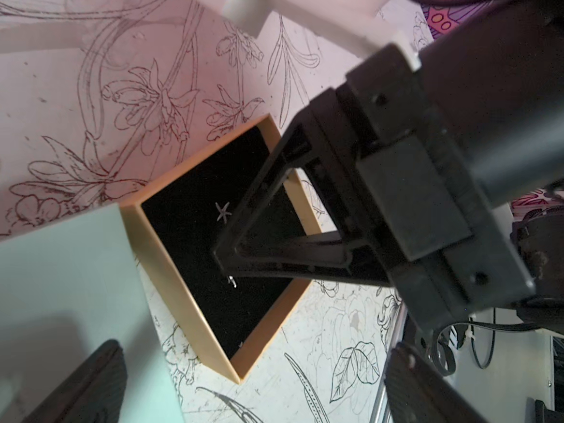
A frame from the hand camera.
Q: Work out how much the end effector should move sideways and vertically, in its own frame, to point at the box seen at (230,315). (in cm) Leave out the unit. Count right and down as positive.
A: [-1.4, 4.3]
